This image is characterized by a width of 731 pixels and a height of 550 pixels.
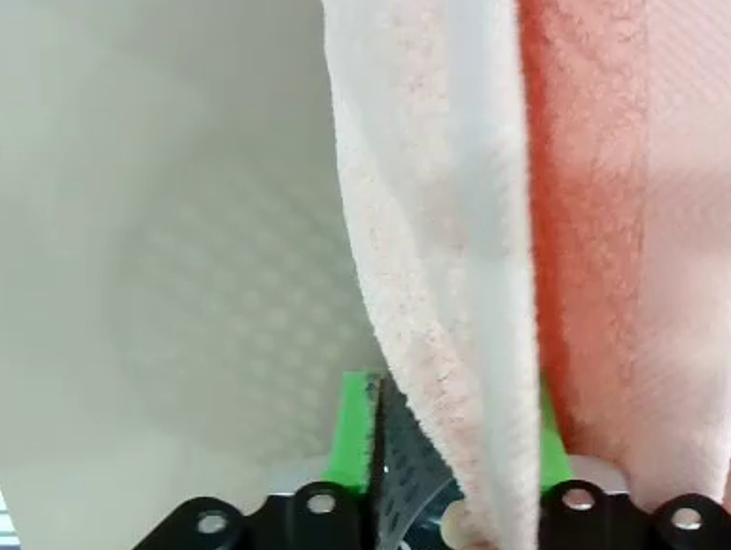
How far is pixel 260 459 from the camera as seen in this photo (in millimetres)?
543

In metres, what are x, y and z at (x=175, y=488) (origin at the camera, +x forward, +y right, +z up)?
(0.538, -0.160, -0.177)

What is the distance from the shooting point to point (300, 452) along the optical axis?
1.794ft

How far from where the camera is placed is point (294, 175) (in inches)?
19.25

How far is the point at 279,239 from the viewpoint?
49.9cm

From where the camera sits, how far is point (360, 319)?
52.4 centimetres

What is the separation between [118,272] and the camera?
0.486 meters

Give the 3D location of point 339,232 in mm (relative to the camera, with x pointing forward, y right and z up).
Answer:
(506, -19, 31)

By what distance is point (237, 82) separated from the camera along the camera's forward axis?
46.5 centimetres

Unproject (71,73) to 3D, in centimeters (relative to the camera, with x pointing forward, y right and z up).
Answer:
(44.3, -21.2, 14.0)

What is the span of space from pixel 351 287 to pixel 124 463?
238 millimetres

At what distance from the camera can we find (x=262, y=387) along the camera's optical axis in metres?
0.527

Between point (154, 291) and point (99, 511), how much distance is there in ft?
0.675

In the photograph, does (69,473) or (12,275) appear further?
(69,473)

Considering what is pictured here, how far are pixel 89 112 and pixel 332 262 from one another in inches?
8.26

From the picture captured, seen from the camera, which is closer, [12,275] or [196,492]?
[12,275]

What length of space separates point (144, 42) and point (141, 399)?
26.8cm

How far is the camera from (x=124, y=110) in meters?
0.457

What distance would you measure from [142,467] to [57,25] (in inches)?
13.67

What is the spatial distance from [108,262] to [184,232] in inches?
2.45
